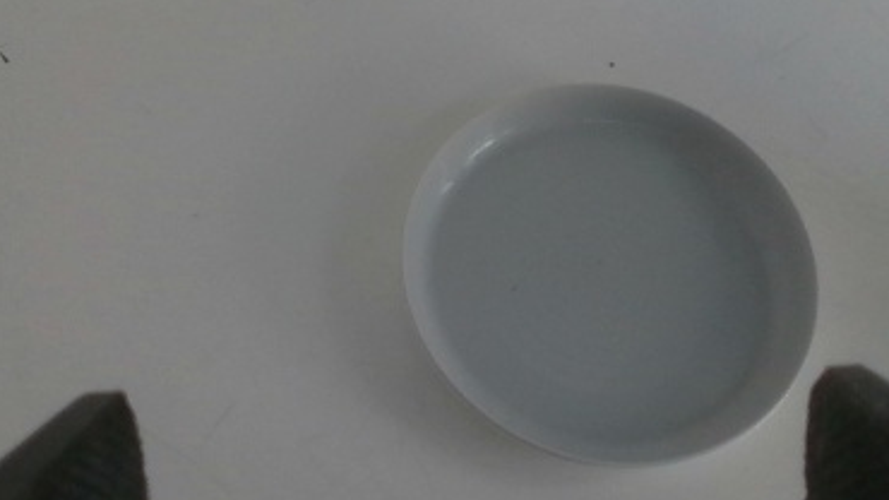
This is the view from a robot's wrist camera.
if the fingers only open to 40 centimeters, is the grey-blue bowl at <613, 268> too wide for them? Format: JSON
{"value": false}
Which way, right or left, should the grey-blue bowl at <613, 268> be shifted to be centred horizontally in the image? Format: JSON
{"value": "left"}
